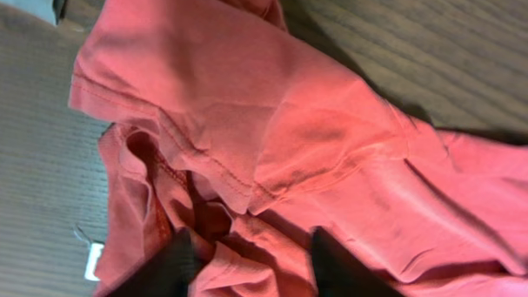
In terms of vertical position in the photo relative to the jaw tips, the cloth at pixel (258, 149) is further up.
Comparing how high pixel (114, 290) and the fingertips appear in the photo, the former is lower.
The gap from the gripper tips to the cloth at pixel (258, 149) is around 7 centimetres.
